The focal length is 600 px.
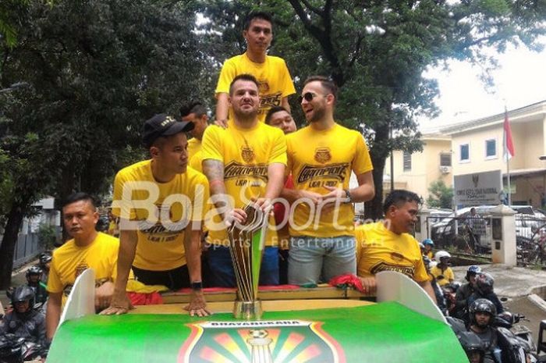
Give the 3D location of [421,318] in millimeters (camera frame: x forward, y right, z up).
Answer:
(3213, 799, -734)

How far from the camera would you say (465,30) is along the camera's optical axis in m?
14.3

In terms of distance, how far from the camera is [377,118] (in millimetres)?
11891

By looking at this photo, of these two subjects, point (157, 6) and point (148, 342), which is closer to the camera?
point (148, 342)

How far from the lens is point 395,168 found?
1807 inches

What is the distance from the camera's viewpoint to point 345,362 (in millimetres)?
2668

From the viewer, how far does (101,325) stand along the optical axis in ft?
10.0

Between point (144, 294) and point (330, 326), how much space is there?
147 centimetres

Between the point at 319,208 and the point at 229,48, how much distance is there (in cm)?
1163

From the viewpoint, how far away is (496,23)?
47.0 feet

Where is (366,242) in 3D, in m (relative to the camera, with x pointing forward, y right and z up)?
(4.76, 0.75, -0.48)

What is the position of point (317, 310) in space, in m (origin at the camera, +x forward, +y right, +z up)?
(3.55, 0.27, -0.76)

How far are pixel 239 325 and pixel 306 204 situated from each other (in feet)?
5.05

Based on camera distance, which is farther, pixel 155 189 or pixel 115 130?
pixel 115 130

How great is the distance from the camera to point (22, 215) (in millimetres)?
15477

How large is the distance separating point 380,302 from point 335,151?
3.87 feet

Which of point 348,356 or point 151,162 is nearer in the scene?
point 348,356

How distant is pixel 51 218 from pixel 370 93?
93.9ft

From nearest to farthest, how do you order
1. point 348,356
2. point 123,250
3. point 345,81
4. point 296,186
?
1. point 348,356
2. point 123,250
3. point 296,186
4. point 345,81

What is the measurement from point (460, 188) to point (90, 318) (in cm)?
1952

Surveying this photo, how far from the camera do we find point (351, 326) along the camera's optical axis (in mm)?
3021

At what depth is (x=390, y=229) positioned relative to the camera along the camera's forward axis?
479 centimetres

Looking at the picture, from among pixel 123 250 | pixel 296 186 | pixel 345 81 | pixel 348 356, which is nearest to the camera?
pixel 348 356
